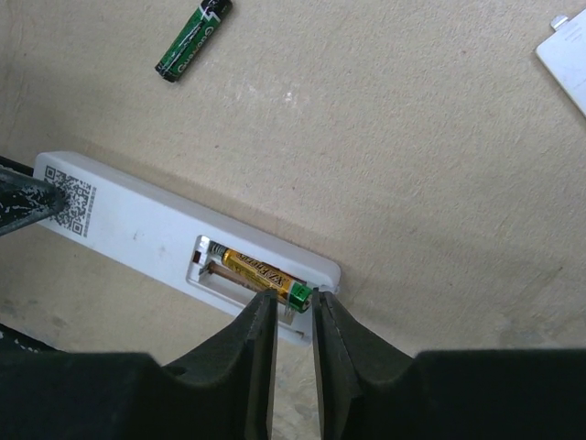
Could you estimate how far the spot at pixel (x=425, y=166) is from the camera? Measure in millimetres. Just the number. 159
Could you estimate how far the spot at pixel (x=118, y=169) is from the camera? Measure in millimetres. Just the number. 198
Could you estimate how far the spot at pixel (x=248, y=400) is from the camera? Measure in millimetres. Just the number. 74
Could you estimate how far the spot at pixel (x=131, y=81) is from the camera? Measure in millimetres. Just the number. 187
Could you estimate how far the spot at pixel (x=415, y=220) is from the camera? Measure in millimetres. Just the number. 164
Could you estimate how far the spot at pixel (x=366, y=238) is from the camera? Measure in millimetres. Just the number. 171
